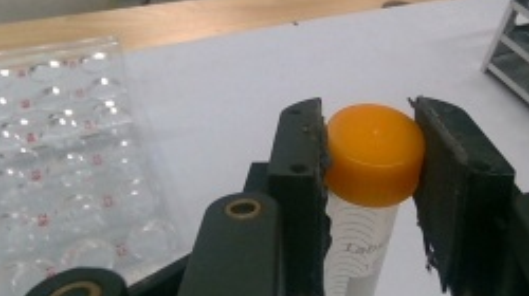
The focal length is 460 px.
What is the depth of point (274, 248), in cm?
6.2
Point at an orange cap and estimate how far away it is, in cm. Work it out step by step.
Location: (375, 140)
Endpoints: (372, 206), (377, 107)
Span in the image = sqrt((377 - 372)^2 + (206 - 107)^2) = 99 px
True span ≈ 2.2 cm
Distance = focal length * true span / span in the image = 460 * 2.2 / 99 = 10.2 cm
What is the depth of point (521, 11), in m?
0.369
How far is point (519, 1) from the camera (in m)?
0.373
